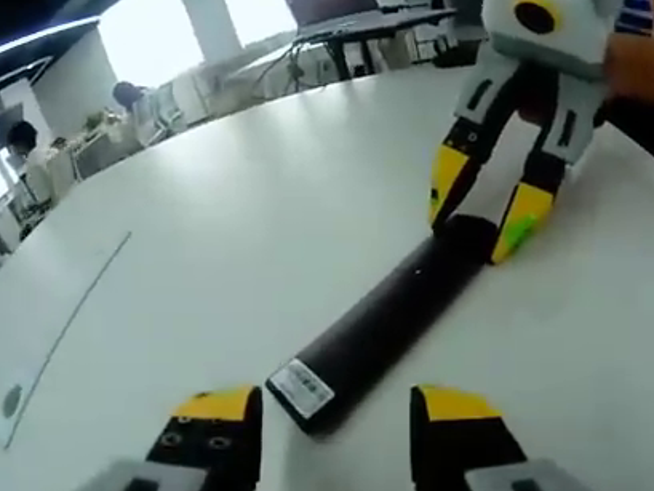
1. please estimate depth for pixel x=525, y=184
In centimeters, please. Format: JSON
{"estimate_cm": 15.6}
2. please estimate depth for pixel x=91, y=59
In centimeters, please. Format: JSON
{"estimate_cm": 376.2}
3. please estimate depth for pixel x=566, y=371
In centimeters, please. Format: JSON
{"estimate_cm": 11.0}
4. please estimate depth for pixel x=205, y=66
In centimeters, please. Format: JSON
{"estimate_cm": 390.7}
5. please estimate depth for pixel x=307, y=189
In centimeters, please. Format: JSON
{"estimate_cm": 29.9}
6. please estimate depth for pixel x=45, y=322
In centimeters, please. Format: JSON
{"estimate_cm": 26.2}
